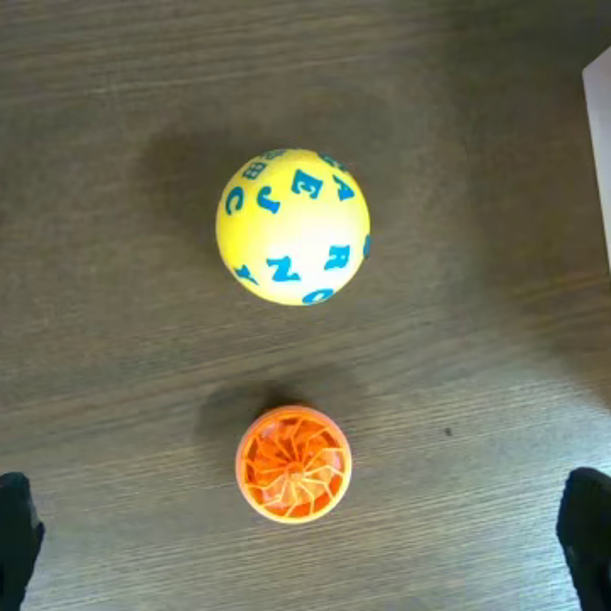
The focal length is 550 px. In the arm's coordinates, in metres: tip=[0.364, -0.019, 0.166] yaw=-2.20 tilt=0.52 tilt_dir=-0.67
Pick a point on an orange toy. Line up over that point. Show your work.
Orange toy: pixel (292, 464)
Where the gripper would land: (293, 403)
Gap right in the image ~ 0.000 m
Gap up in the image ~ -0.025 m
Image right, in the arm's axes = (cos(yaw), sin(yaw)) = (cos(-2.20), sin(-2.20)) = (-0.589, -0.808)
Image up, in the arm's axes = (-sin(yaw), cos(yaw)) = (0.808, -0.589)
Move = gap right * image right + gap up * image up = 0.000 * (-0.589, -0.808) + (-0.025) * (0.808, -0.589) = (-0.020, 0.015) m
New position = tip + move = (0.364, -0.019) + (-0.020, 0.015) = (0.344, -0.004) m
Distance to move = sqrt((-0.020)**2 + 0.015**2) = 0.025 m
Lined up before the move (within 0.02 m)? 0.025 >= 0.02, so no
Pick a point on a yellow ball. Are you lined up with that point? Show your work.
Yellow ball: pixel (292, 218)
Where the gripper would land: (293, 403)
Gap right in the image ~ -0.002 m
Gap up in the image ~ 0.075 m
Image right, in the arm's axes = (cos(yaw), sin(yaw)) = (cos(-2.20), sin(-2.20)) = (-0.589, -0.808)
Image up, in the arm's axes = (-sin(yaw), cos(yaw)) = (0.808, -0.589)
Move = gap right * image right + gap up * image up = -0.002 * (-0.589, -0.808) + 0.075 * (0.808, -0.589) = (0.062, -0.043) m
New position = tip + move = (0.364, -0.019) + (0.062, -0.043) = (0.426, -0.062) m
Distance to move = sqrt(0.062**2 + (-0.043)**2) = 0.075 m
Lined up (within 0.02 m)? 0.075 >= 0.02, so no
